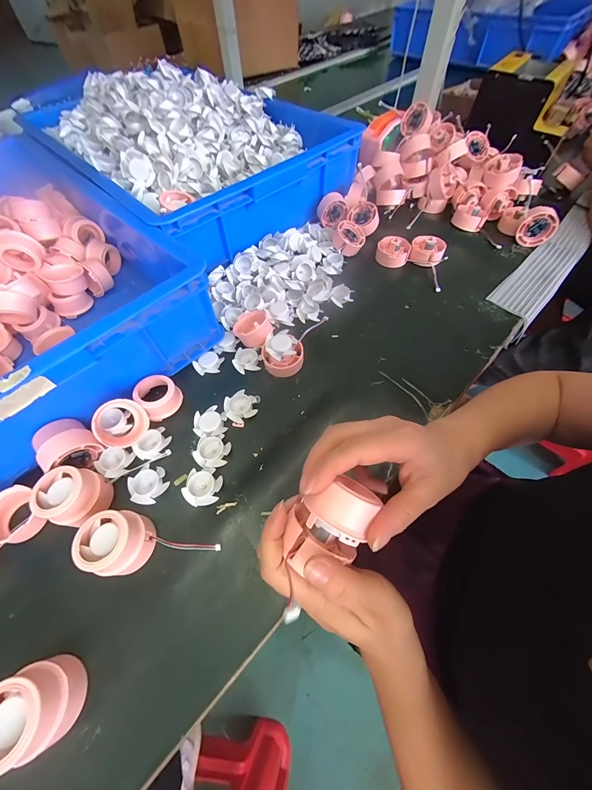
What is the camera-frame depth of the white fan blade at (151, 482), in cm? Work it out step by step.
Opposite edges: (127, 484), (169, 484)
True span across the view ~ 4.6 cm
Span in pixels = 169 - 127 = 42 px
Focal length ~ 290 px
Distance from the camera = focal length * true span / span in pixels = 290 * 4.6 / 42 = 31.8 cm
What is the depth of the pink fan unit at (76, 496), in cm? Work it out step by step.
Opposite edges: (30, 495), (113, 495)
True span across the view ~ 8.4 cm
Span in pixels = 113 - 30 = 83 px
Distance from the camera = focal length * true span / span in pixels = 290 * 8.4 / 83 = 29.3 cm
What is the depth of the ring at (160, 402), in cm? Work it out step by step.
Opposite edges: (143, 378), (173, 415)
True span across the view ~ 5.8 cm
Span in pixels = sqrt((173 - 143)**2 + (415 - 378)**2) = 48 px
Distance from the camera = focal length * true span / span in pixels = 290 * 5.8 / 48 = 35.0 cm
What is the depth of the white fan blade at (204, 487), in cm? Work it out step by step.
Opposite edges: (181, 487), (221, 487)
True span across the view ~ 4.3 cm
Span in pixels = 221 - 181 = 40 px
Distance from the camera = focal length * true span / span in pixels = 290 * 4.3 / 40 = 31.2 cm
